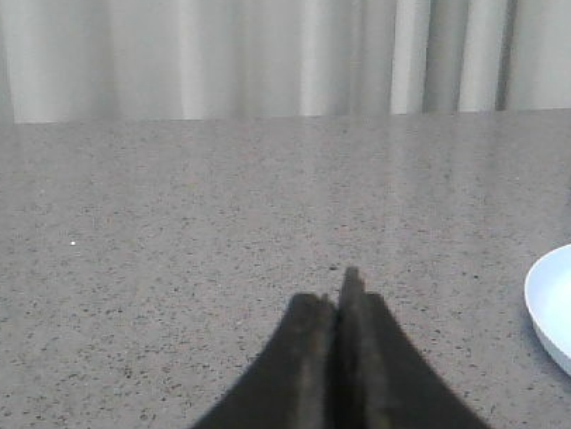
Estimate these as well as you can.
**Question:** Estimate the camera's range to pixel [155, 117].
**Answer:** approx. 80.2 centimetres

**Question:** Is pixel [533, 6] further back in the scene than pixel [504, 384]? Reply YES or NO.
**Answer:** YES

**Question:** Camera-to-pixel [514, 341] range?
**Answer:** approx. 39.6 centimetres

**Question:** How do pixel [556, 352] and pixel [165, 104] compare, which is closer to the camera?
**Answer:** pixel [556, 352]

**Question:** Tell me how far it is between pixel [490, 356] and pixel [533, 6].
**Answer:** approx. 55.2 centimetres

